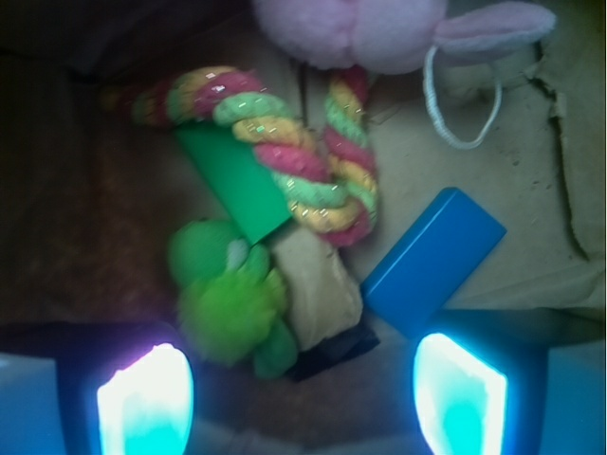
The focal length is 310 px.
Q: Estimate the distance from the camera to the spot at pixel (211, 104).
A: 99 mm
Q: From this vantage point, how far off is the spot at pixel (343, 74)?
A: 126 mm
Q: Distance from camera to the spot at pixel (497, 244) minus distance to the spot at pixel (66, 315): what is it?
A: 20 mm
